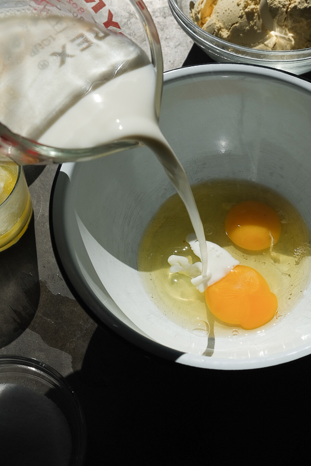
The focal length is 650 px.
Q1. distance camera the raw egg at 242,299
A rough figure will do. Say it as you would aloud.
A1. forty-one centimetres

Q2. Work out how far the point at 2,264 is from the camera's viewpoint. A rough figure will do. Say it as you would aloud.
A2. forty-three centimetres

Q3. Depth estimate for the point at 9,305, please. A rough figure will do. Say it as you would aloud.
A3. forty-two centimetres

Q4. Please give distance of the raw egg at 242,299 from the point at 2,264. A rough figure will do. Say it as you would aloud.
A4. sixteen centimetres

